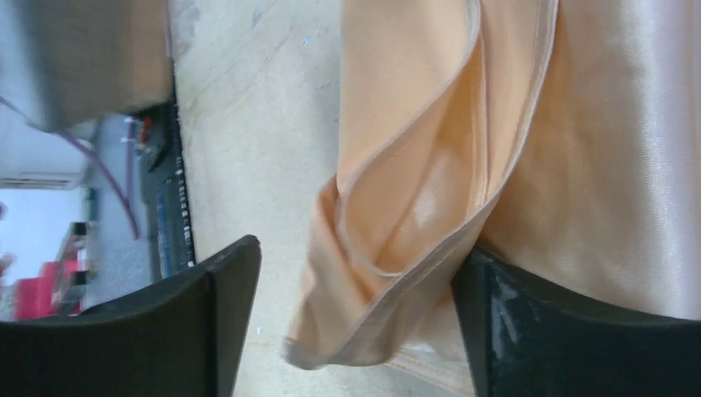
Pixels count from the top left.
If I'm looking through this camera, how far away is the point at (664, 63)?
10.9 cm

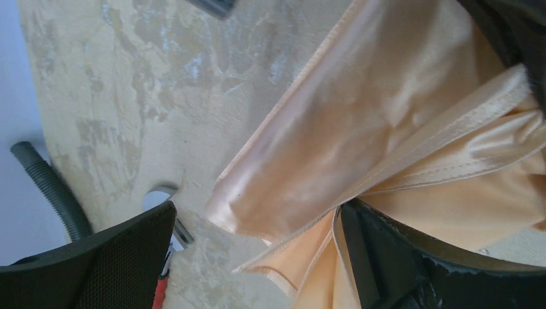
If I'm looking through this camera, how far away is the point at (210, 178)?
24.7 cm

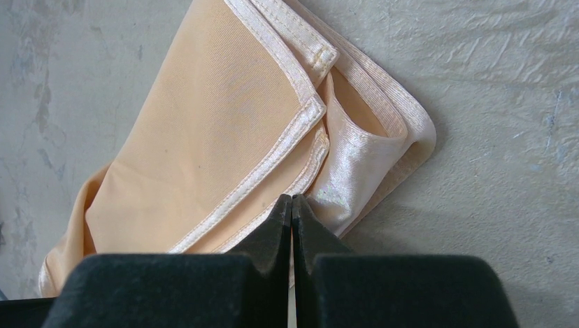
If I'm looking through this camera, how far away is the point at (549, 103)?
9.7 cm

